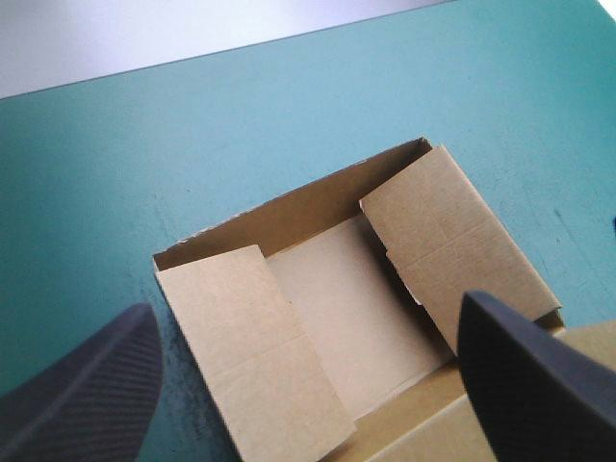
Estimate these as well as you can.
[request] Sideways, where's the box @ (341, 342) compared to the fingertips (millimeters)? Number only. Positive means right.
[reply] +38
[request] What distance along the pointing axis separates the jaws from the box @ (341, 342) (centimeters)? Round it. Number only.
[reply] 29
